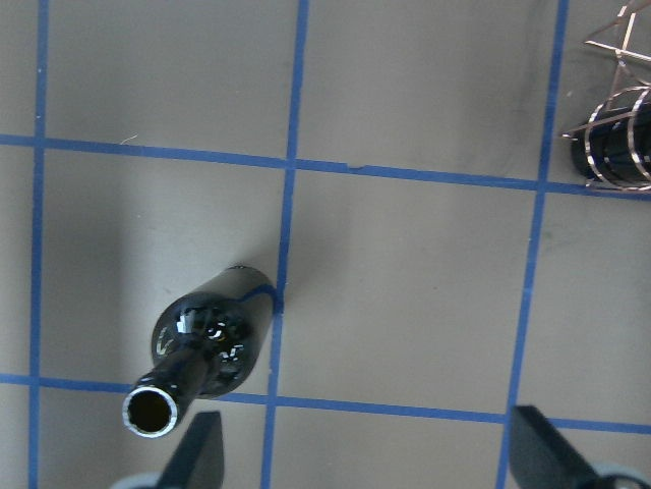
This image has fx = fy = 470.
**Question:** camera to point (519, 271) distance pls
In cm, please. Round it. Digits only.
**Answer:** 47

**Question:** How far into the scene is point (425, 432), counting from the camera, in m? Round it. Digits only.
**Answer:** 0.49

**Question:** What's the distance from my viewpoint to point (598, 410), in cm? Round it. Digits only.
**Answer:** 49

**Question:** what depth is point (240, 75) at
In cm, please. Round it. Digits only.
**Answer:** 45

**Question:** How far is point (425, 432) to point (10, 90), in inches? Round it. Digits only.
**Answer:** 21

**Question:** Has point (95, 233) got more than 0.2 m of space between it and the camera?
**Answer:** yep

